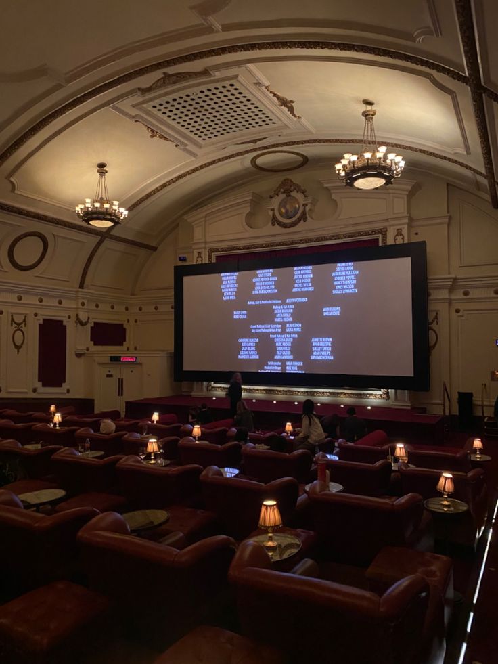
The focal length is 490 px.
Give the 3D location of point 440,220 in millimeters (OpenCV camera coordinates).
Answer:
(3713, -2148, 9484)

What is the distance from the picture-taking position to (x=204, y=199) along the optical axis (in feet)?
39.3

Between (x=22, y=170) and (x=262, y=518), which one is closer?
(x=262, y=518)

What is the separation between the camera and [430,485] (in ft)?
12.2

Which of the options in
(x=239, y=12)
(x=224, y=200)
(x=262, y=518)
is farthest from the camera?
(x=224, y=200)

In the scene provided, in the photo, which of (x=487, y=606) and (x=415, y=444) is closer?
(x=487, y=606)

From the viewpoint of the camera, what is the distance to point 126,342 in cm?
1306

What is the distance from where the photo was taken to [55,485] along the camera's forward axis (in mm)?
4246

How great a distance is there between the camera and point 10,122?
23.5 ft

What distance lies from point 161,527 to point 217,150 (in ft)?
25.9

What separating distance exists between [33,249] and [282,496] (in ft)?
29.4

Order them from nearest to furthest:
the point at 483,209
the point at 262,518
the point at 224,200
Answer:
the point at 262,518 → the point at 483,209 → the point at 224,200

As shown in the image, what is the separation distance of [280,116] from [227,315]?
4533 mm

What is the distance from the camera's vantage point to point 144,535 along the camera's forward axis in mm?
3178

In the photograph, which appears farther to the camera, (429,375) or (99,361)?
(99,361)

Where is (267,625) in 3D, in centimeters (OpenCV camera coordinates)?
(7, 111, 185)

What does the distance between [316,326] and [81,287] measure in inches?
224

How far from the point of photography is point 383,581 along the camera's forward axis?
8.32ft

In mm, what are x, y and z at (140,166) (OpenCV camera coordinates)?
(-2121, -3238, 9570)

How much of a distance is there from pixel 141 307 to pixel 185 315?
1.90 m

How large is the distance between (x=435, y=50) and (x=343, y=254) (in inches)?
203

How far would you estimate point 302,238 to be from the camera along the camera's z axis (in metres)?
10.7

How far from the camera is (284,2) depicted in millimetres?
4941
